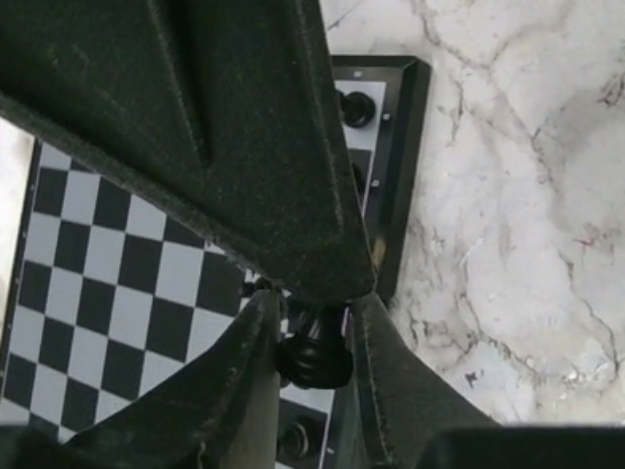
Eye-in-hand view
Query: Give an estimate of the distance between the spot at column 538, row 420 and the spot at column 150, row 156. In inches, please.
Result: 9 in
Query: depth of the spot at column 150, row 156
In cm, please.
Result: 11 cm
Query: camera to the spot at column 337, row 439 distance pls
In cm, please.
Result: 32 cm
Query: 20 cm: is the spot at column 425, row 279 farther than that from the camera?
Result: yes
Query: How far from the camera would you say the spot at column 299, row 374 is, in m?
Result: 0.13 m
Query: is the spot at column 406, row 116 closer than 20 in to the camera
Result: yes
